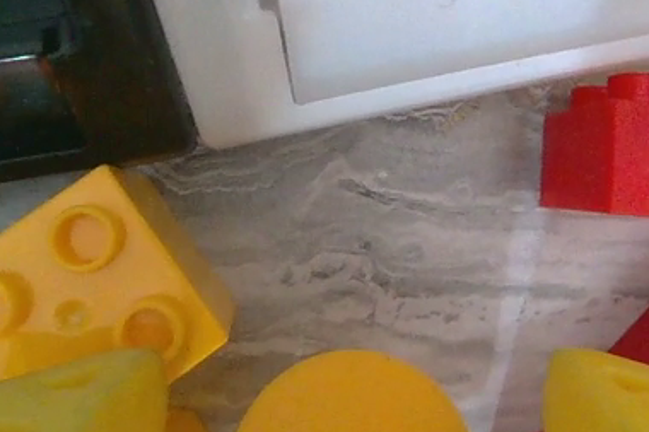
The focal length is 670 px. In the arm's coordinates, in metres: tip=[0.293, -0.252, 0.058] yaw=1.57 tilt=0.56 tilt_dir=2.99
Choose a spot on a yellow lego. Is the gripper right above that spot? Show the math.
Yellow lego: at (70, 270)
Spot straight below the gripper: (351, 384)
Gap right in the image ≈ -0.040 m
Gap up in the image ≈ 0.016 m
Image right, in the arm's axes = (cos(yaw), sin(yaw)) = (cos(1.57), sin(1.57)) = (0.001, 1.000)
Image up, in the arm's axes = (-sin(yaw), cos(yaw)) = (-1.000, 0.001)
Move = gap right * image right + gap up * image up = -0.040 * (0.001, 1.000) + 0.016 * (-1.000, 0.001) = (-0.016, -0.040) m
Goal = tip + move = (0.293, -0.252) + (-0.016, -0.040) = (0.277, -0.292) m
Distance to move = sqrt((-0.016)^2 + (-0.040)^2) = 0.043 m
Lined up (within 0.02 m)? 0.043 >= 0.02, so no
